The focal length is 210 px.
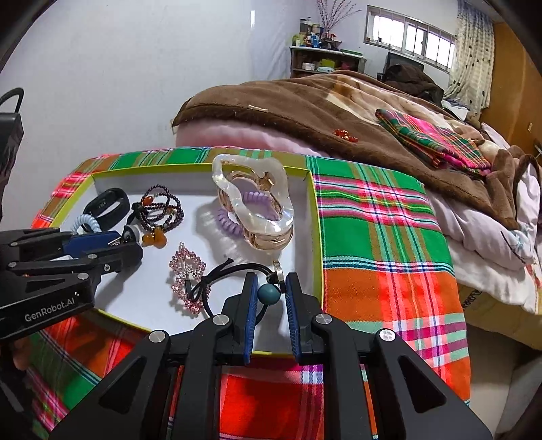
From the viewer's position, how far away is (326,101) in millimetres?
451

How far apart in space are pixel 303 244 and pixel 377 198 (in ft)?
0.364

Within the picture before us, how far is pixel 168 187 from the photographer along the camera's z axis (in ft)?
0.672

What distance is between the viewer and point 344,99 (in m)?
0.515

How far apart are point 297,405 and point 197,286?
0.340 ft

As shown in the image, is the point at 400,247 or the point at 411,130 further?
the point at 411,130

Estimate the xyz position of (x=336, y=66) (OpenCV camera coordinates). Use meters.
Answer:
(0.691, -1.647, 1.579)

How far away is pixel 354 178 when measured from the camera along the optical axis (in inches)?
8.83

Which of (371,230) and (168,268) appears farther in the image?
(371,230)

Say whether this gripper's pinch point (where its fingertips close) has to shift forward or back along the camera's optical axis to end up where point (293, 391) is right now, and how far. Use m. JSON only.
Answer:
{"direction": "back", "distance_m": 0.035}

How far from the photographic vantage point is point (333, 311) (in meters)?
0.129

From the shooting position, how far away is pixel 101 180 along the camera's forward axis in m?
0.202

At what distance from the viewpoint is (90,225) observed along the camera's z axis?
0.149 m

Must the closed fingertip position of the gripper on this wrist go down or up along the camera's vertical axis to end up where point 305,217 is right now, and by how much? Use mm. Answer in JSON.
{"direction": "up", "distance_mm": 45}

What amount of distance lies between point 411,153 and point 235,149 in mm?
413

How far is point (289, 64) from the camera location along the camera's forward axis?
1.640 m

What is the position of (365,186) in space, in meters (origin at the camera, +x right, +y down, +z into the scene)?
(0.109, -0.047, 0.217)

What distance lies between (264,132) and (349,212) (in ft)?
0.767

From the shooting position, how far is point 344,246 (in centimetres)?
16.3

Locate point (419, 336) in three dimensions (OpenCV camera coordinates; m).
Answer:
(0.111, 0.081, 0.108)

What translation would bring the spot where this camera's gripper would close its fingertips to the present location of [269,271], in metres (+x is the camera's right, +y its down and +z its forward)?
(-0.001, -0.005, 0.018)

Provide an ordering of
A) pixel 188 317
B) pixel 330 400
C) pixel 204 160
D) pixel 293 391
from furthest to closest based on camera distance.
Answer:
pixel 204 160 > pixel 188 317 > pixel 293 391 > pixel 330 400

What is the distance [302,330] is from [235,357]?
2.8 centimetres

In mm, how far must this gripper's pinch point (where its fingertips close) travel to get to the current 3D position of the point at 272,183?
74

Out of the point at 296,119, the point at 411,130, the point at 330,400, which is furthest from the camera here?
the point at 411,130

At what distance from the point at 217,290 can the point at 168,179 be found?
0.133m
